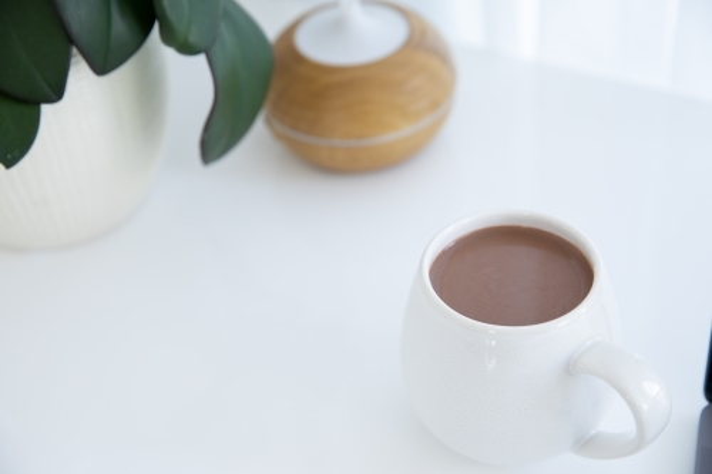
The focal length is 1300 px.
width of the white mug seen at x=524, y=369 in scene: 11 centimetres
the brown liquid surface seen at x=511, y=276 max extent: 8 centimetres
the mug rim seen at x=517, y=221 longest dimension: 9 centimetres
the white mug seen at x=524, y=369 distance to camera: 57 centimetres
